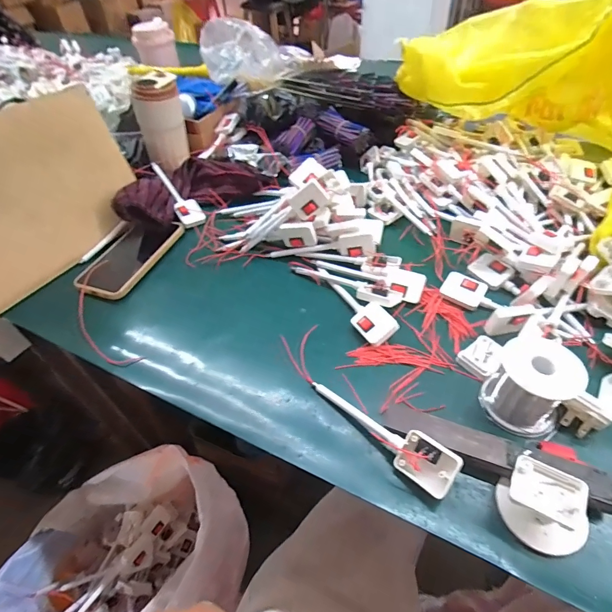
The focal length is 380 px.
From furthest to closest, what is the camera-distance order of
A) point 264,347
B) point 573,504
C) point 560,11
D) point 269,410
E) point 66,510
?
point 66,510 > point 560,11 > point 264,347 > point 269,410 > point 573,504

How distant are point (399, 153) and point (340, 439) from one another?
20.72 inches

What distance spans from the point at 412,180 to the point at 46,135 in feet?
1.64

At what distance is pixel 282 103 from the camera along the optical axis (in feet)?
2.21

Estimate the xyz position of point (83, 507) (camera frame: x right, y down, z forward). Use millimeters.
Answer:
(-407, 370, 689)

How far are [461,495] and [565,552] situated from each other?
7.8 cm

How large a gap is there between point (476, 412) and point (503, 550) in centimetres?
11.6

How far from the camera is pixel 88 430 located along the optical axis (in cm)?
107.3

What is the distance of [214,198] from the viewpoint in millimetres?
586

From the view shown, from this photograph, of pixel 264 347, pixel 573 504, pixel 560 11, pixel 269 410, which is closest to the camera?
pixel 573 504

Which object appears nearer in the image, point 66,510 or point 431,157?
point 431,157

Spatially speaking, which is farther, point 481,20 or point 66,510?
point 66,510

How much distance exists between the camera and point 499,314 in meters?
0.40

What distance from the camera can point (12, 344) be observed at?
0.60 m

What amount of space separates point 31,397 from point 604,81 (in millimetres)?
1265

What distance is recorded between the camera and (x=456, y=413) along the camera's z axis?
36.4cm

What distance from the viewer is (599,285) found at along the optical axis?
0.43 m

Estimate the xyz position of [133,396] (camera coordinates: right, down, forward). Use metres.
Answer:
(-0.317, 0.166, 0.692)

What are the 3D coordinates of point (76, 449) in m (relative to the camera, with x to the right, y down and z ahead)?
(-0.659, 0.413, 1.079)

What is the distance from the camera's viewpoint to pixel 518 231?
0.52m

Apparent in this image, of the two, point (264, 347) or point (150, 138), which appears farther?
point (150, 138)

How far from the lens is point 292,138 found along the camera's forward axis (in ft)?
2.09

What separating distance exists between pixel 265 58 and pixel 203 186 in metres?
0.26
